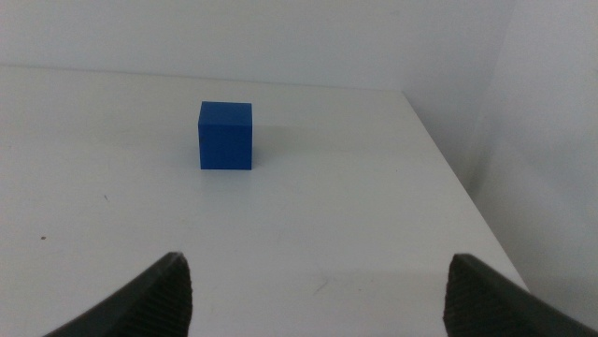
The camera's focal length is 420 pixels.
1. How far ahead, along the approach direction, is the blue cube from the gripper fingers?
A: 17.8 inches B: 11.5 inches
B
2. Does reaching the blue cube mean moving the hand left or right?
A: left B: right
A
